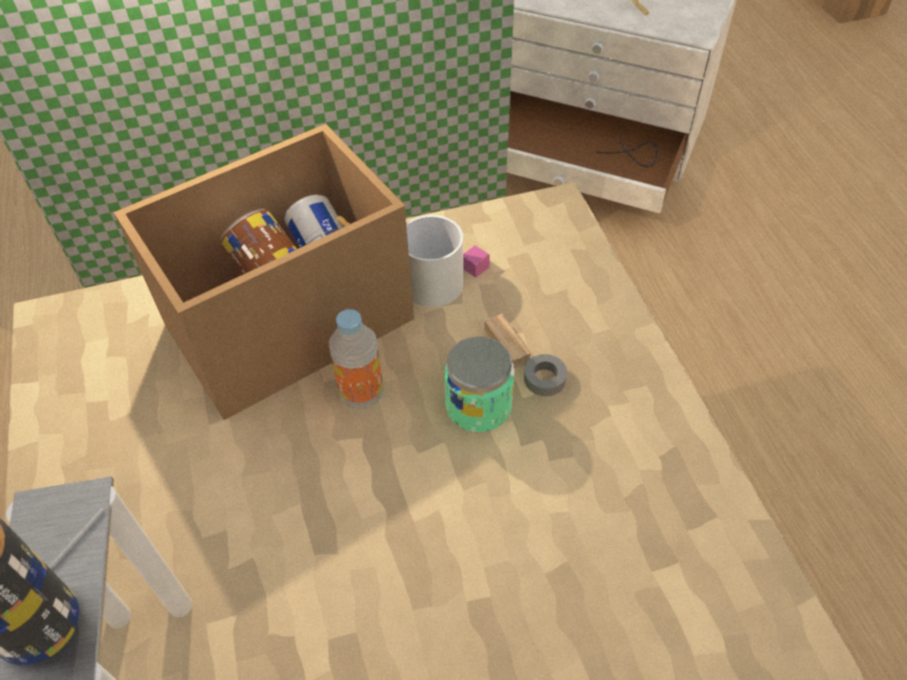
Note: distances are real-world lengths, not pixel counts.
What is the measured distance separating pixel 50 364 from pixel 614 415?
77.9 centimetres

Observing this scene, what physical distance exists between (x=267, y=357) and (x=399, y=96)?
2.337ft

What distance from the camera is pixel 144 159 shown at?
4.985 feet

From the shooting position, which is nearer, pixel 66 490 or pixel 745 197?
pixel 66 490

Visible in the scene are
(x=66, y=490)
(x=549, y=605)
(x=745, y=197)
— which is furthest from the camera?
(x=745, y=197)

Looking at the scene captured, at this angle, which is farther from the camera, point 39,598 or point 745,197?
point 745,197

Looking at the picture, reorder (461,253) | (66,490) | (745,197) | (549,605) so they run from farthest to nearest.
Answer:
(745,197)
(461,253)
(549,605)
(66,490)

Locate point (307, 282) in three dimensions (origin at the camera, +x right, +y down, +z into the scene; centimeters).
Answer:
(-17.8, -7.1, 101.9)

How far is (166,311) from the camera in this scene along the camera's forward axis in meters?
1.05

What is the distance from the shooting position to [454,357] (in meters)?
1.03

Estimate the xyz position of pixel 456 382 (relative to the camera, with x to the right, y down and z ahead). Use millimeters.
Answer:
(4, 51, 1015)

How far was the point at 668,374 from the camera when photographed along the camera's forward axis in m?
1.14

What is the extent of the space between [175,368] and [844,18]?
2.57 meters

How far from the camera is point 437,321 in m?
1.20

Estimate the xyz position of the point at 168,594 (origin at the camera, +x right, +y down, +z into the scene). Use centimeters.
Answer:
(-30.4, 27.2, 89.0)

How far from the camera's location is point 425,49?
1514 mm

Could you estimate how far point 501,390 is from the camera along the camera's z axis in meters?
1.02

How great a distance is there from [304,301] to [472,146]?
798 mm

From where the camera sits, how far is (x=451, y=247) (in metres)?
1.23

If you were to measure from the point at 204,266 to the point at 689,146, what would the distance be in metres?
1.51

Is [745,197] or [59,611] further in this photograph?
[745,197]

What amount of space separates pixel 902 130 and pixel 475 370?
6.577 ft

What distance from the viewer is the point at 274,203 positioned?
115.9cm
